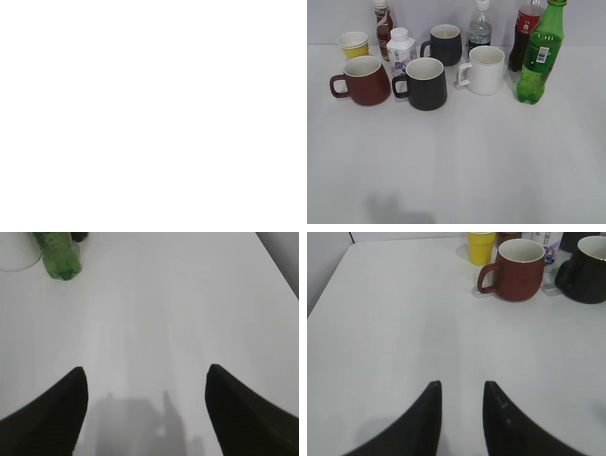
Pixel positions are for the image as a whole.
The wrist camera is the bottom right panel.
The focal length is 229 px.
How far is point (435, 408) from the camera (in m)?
0.094
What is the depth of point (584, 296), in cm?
40.7
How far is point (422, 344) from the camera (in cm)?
36.8
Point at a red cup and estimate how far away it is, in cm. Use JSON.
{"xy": [517, 270], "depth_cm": 37.4}
